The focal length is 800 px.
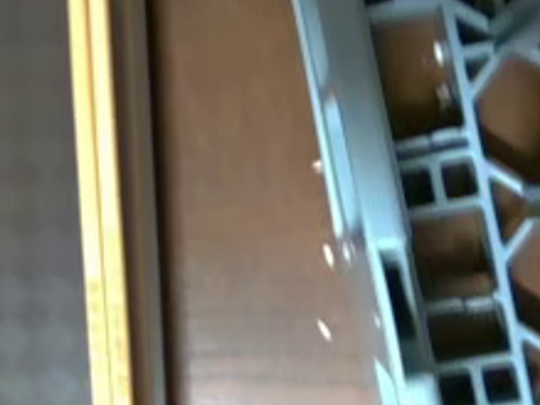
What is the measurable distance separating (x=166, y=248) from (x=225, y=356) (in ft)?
0.147

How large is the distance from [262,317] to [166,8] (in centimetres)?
11.6

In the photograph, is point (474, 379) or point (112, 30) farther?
point (112, 30)

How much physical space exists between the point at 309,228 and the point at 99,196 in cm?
7.6

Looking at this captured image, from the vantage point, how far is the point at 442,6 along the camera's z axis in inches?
10.45

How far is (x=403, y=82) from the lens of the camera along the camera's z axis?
280 millimetres

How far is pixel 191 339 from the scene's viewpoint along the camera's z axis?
11.38 inches

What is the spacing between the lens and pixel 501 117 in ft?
0.920

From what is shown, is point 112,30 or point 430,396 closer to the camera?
point 430,396

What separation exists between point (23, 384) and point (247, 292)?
9.2cm

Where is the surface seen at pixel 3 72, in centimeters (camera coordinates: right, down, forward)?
(-10.0, -4.9, 29.2)

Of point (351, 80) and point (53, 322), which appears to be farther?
point (53, 322)

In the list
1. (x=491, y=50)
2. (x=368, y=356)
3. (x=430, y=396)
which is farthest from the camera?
(x=368, y=356)

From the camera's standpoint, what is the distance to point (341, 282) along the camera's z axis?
11.26 inches

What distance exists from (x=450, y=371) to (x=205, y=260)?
0.296 feet

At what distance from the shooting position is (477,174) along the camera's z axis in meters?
0.264

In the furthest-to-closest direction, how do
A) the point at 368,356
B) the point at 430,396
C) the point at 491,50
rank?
1. the point at 368,356
2. the point at 491,50
3. the point at 430,396

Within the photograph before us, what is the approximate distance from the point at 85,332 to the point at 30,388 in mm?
31

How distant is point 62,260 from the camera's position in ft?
0.949

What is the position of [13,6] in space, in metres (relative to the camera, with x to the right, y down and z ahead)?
(-0.096, -0.073, 0.292)

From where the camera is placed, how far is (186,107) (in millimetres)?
290

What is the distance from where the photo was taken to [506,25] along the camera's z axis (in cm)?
25.2

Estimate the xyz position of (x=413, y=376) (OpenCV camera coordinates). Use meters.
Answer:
(0.031, 0.039, 0.185)
